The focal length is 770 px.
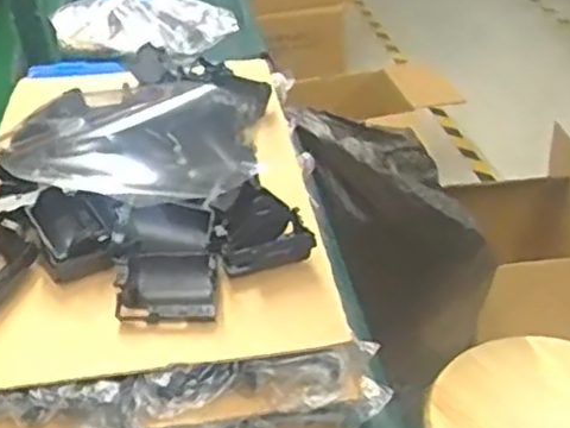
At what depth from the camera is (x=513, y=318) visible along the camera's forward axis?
1178 millimetres

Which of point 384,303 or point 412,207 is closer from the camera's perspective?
point 412,207

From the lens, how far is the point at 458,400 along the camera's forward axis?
0.997 m

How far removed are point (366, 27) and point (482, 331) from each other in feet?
6.078

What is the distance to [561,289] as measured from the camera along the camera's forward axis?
119.6 cm

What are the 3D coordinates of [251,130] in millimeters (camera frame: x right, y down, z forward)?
(-34, -85, 783)

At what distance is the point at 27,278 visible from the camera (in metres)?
0.595

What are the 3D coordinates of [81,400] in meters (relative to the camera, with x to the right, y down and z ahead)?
(-0.135, 0.123, 0.509)

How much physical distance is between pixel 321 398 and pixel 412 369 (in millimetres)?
555

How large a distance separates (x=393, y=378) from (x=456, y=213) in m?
0.280

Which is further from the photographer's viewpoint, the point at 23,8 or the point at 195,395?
the point at 23,8

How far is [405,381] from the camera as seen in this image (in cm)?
107.6

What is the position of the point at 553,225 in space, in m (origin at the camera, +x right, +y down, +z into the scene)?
(0.533, 0.022, 1.524)

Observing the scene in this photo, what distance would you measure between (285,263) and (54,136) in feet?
0.749

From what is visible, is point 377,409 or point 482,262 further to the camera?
point 482,262

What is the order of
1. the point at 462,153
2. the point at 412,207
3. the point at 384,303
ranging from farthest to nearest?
the point at 462,153 → the point at 384,303 → the point at 412,207

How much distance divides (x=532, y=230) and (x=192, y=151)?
1013 mm

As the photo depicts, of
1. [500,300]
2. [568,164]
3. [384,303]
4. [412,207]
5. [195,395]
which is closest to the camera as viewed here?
[195,395]

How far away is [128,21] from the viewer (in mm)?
1206

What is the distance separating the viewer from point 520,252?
1.502 m

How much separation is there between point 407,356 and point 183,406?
1.918ft

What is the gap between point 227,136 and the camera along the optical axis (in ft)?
2.263

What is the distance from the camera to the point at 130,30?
120.2cm
